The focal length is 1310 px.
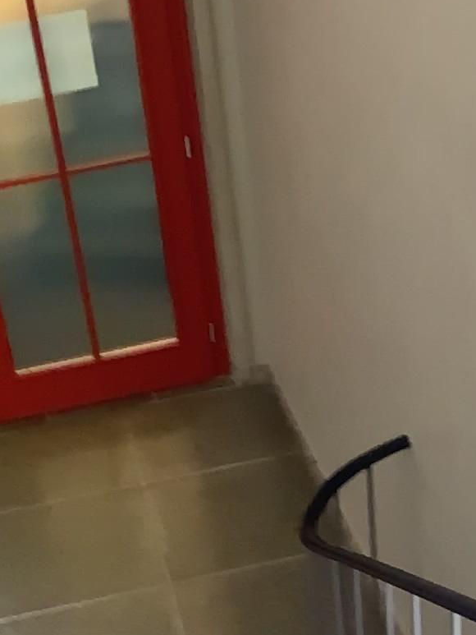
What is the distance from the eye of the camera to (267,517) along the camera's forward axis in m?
4.95

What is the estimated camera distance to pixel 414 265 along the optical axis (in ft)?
11.0

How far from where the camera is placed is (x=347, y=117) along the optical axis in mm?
3705

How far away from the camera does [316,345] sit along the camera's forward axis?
4577 mm

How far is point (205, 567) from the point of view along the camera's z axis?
4.75 metres

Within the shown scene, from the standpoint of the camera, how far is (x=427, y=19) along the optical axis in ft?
9.53

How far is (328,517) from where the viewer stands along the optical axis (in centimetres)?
445

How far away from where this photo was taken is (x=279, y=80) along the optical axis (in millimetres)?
4546
